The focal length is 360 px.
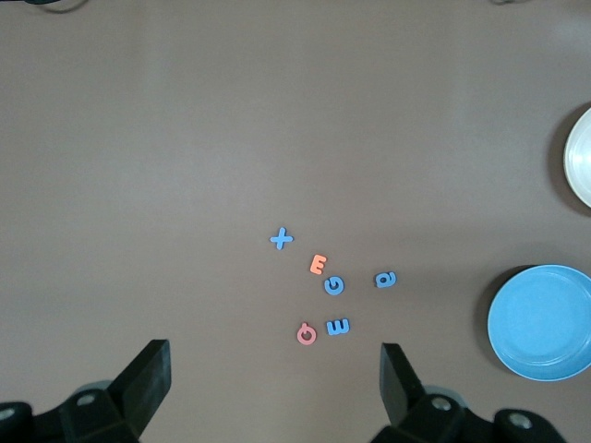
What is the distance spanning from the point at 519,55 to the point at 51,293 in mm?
915

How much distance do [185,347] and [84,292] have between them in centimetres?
20.8

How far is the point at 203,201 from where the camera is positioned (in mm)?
625

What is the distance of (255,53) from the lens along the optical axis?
0.61 m

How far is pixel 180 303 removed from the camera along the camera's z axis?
0.64m

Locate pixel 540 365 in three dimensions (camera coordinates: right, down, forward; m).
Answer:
(0.418, 0.243, 0.612)

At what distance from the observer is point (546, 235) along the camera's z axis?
1.990 ft

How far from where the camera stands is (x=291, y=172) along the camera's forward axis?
617 millimetres

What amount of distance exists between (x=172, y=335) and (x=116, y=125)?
0.39 meters

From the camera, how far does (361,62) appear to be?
23.66 inches

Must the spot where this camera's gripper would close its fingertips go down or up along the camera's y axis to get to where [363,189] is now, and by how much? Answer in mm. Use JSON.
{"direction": "up", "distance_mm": 124}

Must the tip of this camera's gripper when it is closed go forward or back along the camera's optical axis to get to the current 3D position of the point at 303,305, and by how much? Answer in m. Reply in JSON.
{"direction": "forward", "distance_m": 0.466}

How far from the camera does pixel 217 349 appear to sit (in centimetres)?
64.0

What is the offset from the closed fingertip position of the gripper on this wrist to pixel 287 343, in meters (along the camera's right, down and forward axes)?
(-0.009, 0.148, 0.471)

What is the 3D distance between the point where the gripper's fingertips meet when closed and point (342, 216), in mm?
468

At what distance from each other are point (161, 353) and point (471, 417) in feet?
0.36

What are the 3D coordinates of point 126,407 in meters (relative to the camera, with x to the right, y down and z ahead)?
(-0.055, 0.058, 0.114)

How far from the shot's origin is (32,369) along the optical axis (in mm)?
656

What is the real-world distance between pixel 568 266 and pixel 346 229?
15.20 inches

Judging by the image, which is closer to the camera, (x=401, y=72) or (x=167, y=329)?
(x=401, y=72)

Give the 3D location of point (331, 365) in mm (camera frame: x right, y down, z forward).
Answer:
(60, 248, 634)

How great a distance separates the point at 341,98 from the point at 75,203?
0.50m

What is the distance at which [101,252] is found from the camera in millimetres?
637
